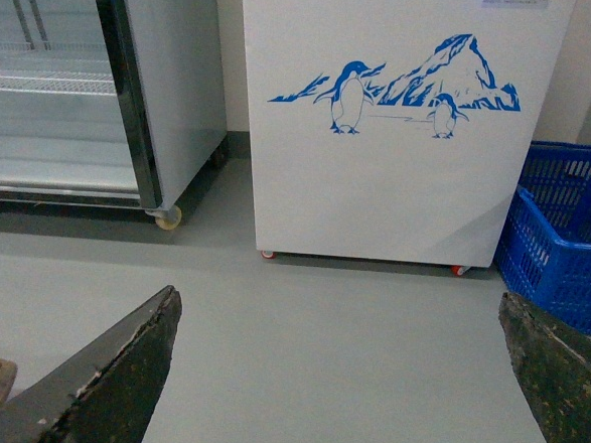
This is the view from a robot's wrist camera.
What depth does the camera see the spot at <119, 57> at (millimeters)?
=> 711mm
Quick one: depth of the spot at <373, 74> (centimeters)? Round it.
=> 66cm
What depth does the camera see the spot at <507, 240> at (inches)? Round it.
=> 31in
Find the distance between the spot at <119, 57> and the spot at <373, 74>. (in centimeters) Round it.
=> 45cm
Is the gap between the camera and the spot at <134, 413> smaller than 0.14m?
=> yes
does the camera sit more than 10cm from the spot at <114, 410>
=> no
